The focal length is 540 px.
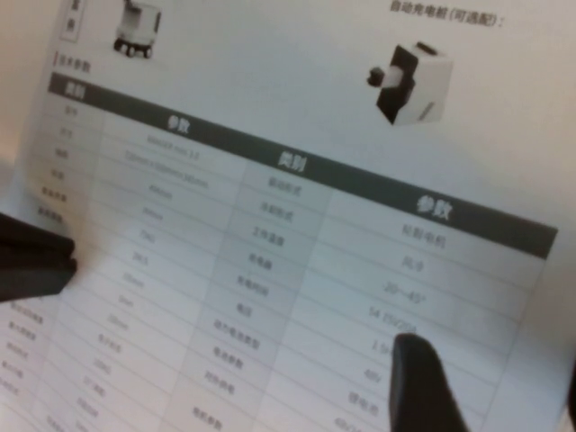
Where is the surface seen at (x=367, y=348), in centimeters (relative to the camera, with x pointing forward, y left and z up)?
(16.2, -2.4, -3.6)

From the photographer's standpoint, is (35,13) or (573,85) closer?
(573,85)

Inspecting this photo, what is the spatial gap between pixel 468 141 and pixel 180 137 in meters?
0.099

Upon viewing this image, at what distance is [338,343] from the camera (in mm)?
166

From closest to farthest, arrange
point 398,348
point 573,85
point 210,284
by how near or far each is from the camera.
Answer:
point 398,348, point 573,85, point 210,284

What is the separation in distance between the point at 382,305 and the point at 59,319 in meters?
0.132

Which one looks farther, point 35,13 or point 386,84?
point 35,13

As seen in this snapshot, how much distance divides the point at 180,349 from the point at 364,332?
6.8cm

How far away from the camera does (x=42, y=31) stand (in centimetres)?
23.1

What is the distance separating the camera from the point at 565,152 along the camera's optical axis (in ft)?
0.471

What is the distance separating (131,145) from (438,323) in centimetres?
12.8

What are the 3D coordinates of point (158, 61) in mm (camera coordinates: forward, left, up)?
(204, 47, 62)

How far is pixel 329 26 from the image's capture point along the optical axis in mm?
176

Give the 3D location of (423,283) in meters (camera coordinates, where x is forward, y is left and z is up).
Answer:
(0.156, -0.039, -0.016)

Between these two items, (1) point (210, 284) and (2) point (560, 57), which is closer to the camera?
(2) point (560, 57)

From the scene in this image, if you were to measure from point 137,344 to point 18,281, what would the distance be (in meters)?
0.046

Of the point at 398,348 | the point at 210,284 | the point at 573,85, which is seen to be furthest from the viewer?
the point at 210,284

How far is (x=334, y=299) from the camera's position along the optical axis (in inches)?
6.59

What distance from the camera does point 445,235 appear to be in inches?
6.06

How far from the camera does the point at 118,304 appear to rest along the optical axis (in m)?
0.205

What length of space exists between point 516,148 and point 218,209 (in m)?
0.095

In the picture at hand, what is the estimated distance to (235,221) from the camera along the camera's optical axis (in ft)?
0.606

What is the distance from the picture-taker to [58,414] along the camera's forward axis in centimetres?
21.5
